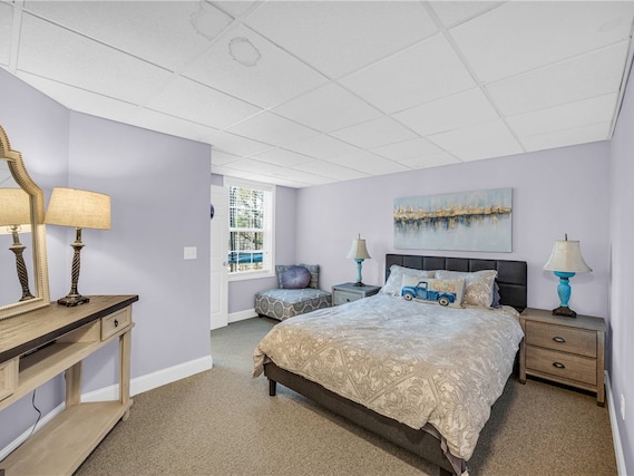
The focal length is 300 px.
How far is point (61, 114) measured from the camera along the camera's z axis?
7.67ft

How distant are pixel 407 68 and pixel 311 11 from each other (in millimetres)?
705

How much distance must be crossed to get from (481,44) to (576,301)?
2873 mm

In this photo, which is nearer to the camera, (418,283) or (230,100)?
(230,100)

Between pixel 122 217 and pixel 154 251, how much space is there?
0.40 metres

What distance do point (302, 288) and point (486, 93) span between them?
4.10m

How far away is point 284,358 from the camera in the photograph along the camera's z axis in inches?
97.4

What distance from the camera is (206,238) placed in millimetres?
3265

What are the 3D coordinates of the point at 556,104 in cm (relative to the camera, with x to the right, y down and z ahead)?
(176, -98, 219)

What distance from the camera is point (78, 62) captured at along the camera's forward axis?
1.77 meters

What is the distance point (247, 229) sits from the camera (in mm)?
5390

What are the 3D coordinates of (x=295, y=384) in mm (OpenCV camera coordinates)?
(-175, 1207, 2484)

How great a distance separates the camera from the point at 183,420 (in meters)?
2.35

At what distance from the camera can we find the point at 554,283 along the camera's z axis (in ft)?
10.4

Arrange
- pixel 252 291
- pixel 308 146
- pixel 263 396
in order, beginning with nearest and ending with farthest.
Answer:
pixel 263 396, pixel 308 146, pixel 252 291

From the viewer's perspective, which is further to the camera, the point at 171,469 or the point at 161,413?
the point at 161,413

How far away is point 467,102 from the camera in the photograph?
218 cm

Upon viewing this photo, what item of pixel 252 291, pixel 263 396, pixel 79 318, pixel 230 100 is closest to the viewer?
pixel 79 318

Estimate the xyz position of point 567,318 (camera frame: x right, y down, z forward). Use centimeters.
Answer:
(243, 78, 289)

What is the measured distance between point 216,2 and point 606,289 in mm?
3935

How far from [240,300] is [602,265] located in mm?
4735

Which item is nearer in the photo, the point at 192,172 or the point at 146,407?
the point at 146,407

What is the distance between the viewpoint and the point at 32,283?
1.96 m
